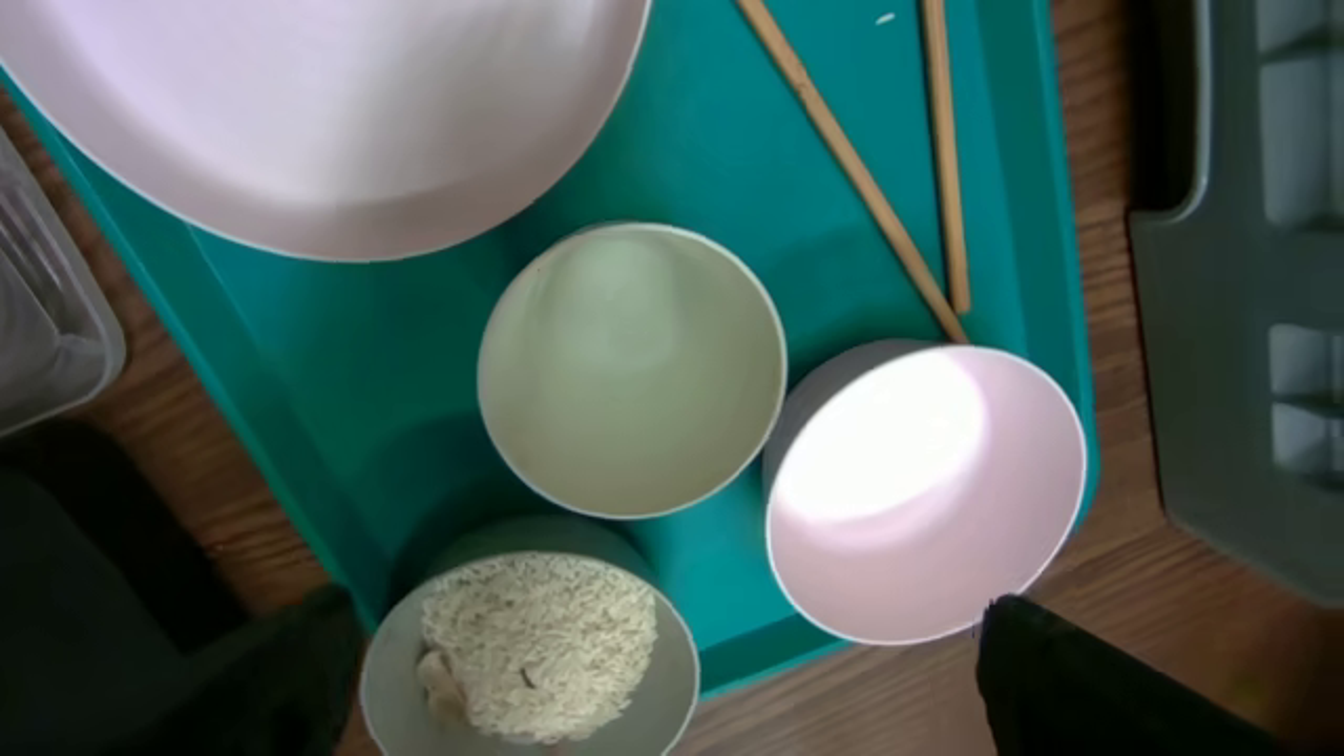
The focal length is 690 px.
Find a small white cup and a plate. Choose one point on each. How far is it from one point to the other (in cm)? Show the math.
Small white cup: pixel (628, 368), depth ≈ 25.1 cm
Plate: pixel (337, 106), depth ≈ 21.0 cm
Gap across the image ≈ 11.9 cm
Depth gap = 25.1 - 21.0 = 4.1 cm
Total distance = sqrt(gap across the image^2 + depth gap^2) = sqrt(11.9^2 + 4.1^2) = 12.6 cm
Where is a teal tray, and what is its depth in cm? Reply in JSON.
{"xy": [694, 171], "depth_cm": 23.3}
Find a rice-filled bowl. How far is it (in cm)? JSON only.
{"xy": [534, 652], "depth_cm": 27.5}
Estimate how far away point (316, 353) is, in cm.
23.9
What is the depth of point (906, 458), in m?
0.283
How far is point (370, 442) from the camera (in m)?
0.252
